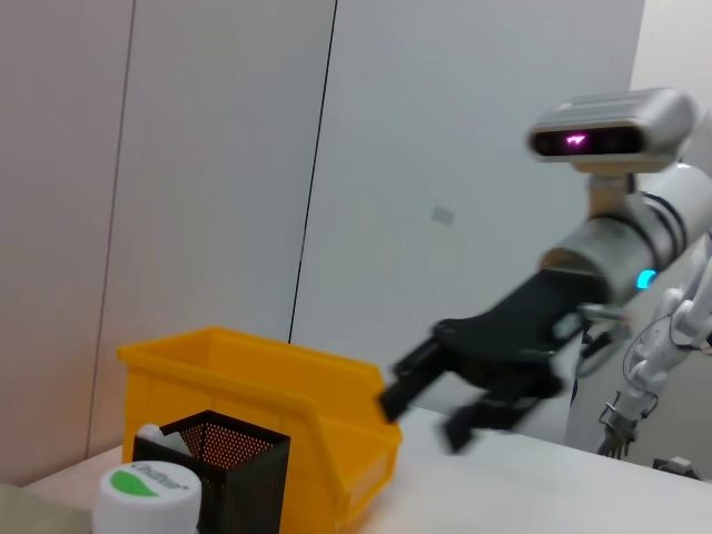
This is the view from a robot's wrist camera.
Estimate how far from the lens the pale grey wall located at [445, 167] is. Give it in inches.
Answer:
35.6
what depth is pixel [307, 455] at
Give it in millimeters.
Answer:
490
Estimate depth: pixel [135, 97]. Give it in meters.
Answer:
0.595
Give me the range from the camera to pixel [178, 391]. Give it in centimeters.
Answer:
53.0
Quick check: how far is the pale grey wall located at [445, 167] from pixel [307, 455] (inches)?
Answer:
20.5
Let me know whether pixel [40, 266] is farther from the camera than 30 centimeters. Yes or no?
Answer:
Yes
